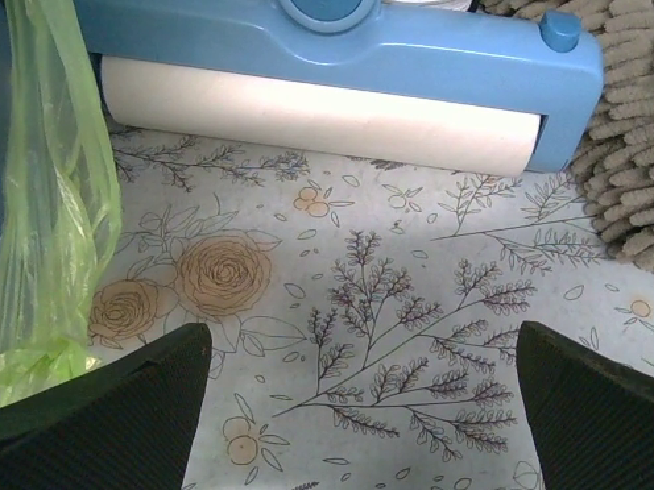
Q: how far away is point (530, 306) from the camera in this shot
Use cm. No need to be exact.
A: 21 cm
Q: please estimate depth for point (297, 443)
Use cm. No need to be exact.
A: 18 cm
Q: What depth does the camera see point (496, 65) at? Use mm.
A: 198 mm
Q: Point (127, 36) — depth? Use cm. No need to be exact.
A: 22 cm
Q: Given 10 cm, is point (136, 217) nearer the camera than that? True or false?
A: false
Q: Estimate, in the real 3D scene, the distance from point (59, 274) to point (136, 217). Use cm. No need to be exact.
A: 9 cm
